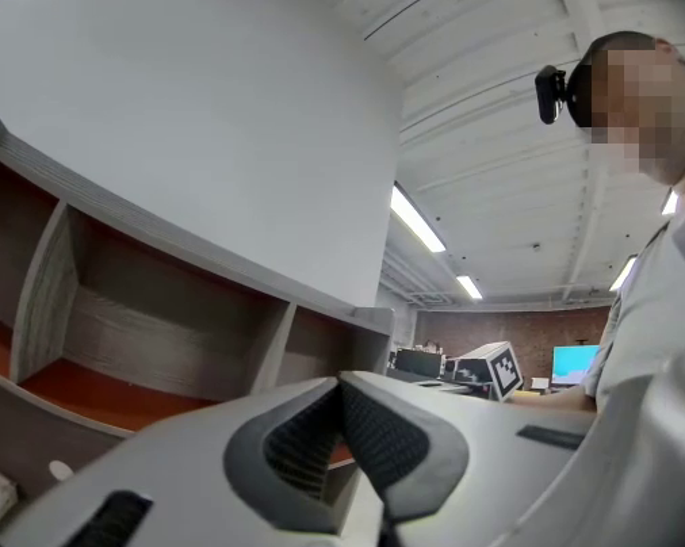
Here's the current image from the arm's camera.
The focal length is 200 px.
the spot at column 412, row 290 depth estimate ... 179 inches
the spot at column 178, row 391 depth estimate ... 10 inches
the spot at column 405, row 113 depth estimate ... 50 inches
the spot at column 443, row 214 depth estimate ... 88 inches
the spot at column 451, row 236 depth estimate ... 102 inches
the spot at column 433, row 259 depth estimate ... 125 inches
